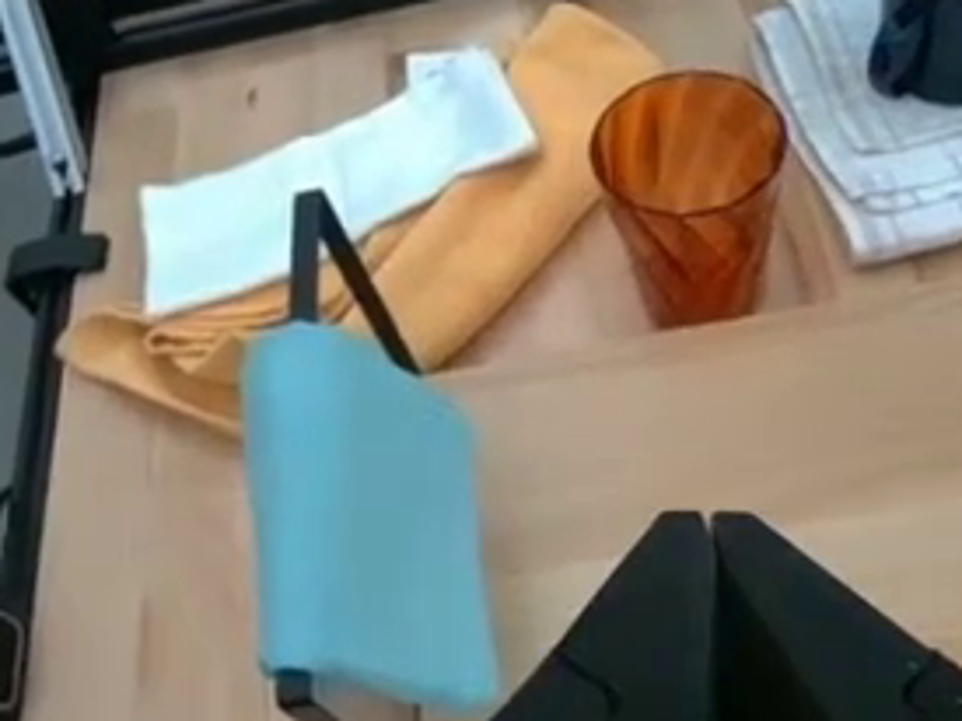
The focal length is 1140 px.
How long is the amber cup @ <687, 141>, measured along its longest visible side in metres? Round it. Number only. 0.12
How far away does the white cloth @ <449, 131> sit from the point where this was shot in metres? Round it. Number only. 0.66
